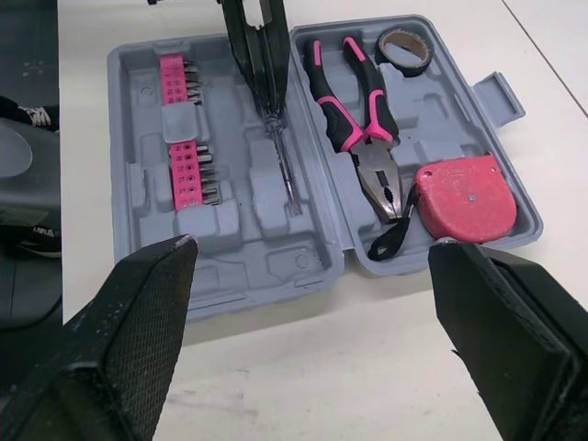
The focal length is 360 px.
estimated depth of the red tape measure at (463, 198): 8.4 inches
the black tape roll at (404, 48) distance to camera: 10.8 inches
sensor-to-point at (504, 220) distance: 8.2 inches
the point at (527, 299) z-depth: 2.6 inches
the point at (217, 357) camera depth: 7.4 inches
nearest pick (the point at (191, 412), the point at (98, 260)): the point at (191, 412)
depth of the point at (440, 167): 8.8 inches
